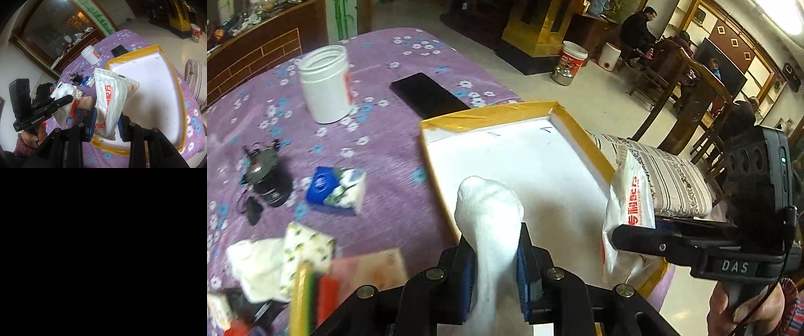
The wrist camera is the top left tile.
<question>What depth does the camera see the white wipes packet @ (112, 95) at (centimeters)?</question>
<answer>9.9 cm</answer>
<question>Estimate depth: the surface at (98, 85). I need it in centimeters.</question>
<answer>10.9 cm</answer>
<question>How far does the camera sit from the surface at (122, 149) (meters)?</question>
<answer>0.147 m</answer>
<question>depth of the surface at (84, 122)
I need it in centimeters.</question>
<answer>8.5 cm</answer>
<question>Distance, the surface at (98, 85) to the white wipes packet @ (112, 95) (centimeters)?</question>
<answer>2.5 cm</answer>
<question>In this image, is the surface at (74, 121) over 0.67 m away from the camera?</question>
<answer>no</answer>
